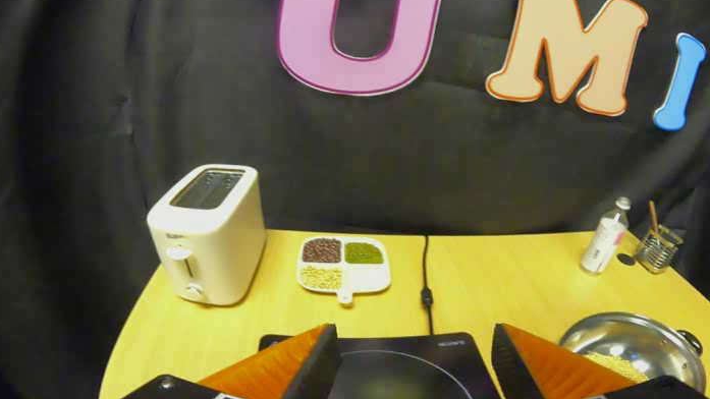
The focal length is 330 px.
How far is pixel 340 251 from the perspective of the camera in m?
0.563

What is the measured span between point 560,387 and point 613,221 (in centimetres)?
57.1

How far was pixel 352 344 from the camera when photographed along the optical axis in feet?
1.131

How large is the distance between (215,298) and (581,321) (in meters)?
0.527

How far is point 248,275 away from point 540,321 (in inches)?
18.32

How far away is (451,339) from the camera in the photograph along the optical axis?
0.354 meters

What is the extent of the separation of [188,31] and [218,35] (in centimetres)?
6.9

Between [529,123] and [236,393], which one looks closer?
[236,393]

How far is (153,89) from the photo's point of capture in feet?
1.623

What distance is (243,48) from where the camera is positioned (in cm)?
48.9

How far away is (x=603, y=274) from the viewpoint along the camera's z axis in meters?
0.514

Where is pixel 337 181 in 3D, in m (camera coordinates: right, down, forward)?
(-0.033, -0.038, 0.611)

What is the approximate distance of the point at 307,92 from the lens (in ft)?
1.730

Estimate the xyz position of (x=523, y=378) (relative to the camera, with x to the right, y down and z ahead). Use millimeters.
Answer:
(57, 76, 91)

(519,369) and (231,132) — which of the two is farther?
(231,132)

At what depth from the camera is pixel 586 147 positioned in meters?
0.536

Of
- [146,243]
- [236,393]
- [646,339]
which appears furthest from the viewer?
[146,243]

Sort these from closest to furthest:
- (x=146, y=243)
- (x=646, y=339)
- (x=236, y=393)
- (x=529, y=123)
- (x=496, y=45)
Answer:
1. (x=236, y=393)
2. (x=646, y=339)
3. (x=496, y=45)
4. (x=529, y=123)
5. (x=146, y=243)

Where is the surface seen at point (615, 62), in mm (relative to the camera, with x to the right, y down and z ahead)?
(485, -303, 421)

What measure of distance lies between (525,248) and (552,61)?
431mm

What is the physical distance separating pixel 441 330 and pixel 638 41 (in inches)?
28.59

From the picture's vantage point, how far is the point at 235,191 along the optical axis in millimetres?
461

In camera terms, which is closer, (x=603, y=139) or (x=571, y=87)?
(x=571, y=87)
